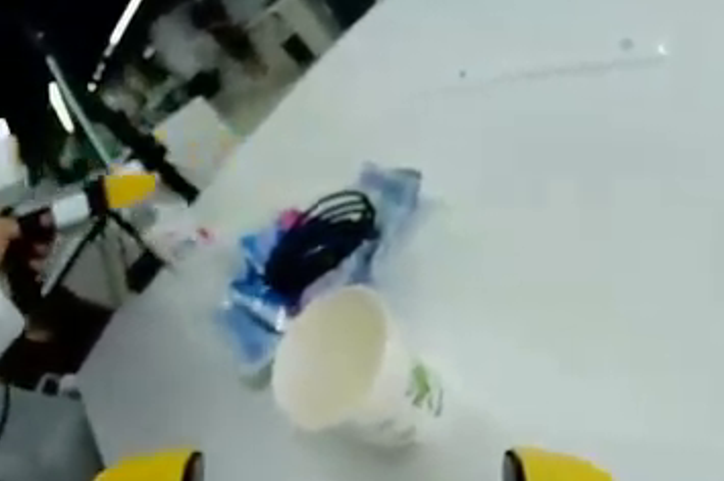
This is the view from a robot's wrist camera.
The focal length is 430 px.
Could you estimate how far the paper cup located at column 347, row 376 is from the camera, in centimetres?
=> That's 20.4 cm.
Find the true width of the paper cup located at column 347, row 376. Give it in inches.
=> roughly 2.3 in
